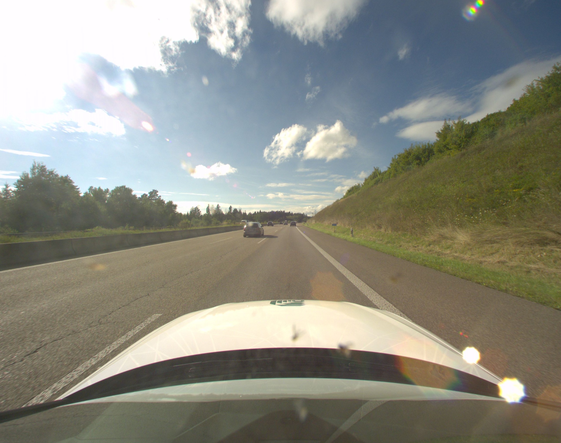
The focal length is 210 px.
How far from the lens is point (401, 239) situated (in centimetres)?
1467

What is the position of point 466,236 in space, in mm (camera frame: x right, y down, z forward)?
(8538, 739, 9848)

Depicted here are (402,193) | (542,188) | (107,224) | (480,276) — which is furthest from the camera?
(107,224)

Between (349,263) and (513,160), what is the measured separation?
15.4 meters

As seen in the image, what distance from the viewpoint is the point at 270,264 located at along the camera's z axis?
7607mm

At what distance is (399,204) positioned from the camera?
866 inches

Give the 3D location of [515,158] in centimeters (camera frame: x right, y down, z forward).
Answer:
(1546, -405, 1402)

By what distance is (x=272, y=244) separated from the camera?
1407 cm

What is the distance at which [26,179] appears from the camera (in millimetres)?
49799

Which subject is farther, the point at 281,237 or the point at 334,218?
the point at 334,218

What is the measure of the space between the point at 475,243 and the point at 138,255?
1548 centimetres

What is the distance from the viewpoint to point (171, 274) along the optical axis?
246 inches

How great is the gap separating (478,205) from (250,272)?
12.8 metres

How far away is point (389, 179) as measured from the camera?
3960 cm

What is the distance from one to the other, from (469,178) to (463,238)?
968cm

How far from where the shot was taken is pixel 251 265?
7379mm

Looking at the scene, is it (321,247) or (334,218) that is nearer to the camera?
(321,247)

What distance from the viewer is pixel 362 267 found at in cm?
684

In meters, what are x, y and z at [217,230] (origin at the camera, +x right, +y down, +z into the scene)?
(-9.96, 1.54, 31.35)

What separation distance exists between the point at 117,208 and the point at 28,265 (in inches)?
2989

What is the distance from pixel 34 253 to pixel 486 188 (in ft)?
76.5

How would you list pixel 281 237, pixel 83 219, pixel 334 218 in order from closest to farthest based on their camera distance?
pixel 281 237 < pixel 334 218 < pixel 83 219
